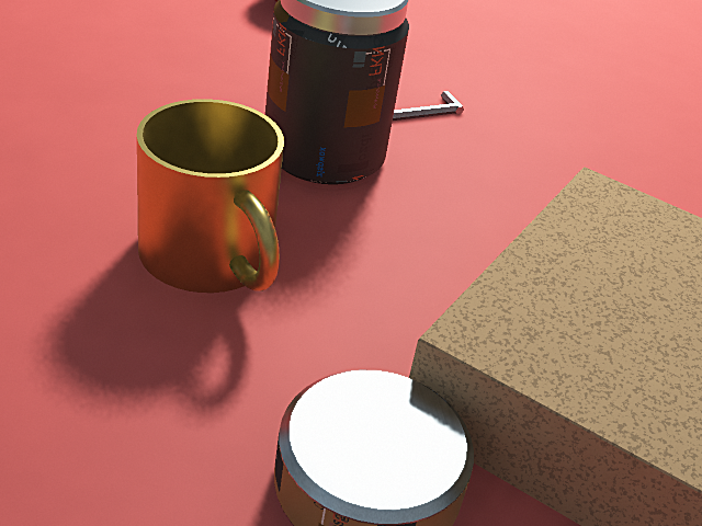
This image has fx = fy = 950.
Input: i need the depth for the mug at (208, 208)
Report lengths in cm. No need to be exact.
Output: 48
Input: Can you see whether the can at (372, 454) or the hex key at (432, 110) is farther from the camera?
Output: hex key
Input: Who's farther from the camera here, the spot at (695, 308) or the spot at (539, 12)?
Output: spot at (539, 12)
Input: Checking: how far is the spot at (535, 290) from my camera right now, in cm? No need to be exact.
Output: 46
